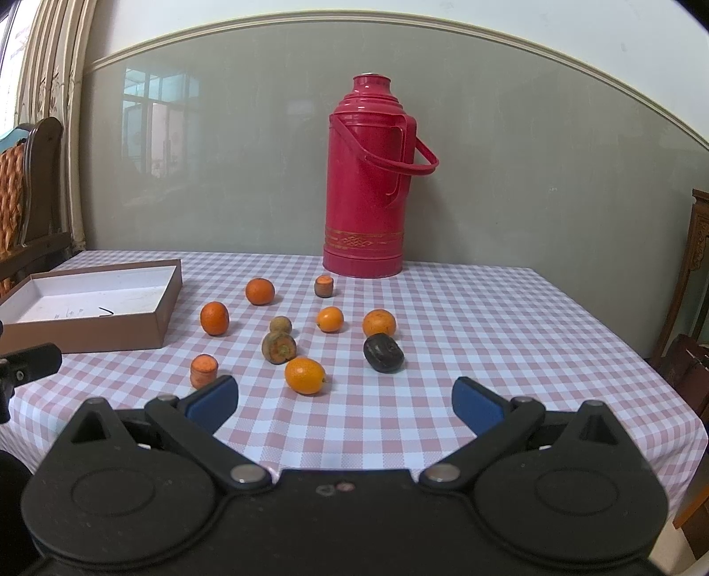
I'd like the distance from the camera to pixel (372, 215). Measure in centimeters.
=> 54.6 cm
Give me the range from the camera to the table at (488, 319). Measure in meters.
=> 0.450 m
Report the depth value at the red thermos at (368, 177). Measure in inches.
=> 20.4 in
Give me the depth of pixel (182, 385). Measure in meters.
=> 0.286 m
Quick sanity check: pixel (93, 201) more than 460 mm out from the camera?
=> yep
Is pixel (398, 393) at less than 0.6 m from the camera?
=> yep
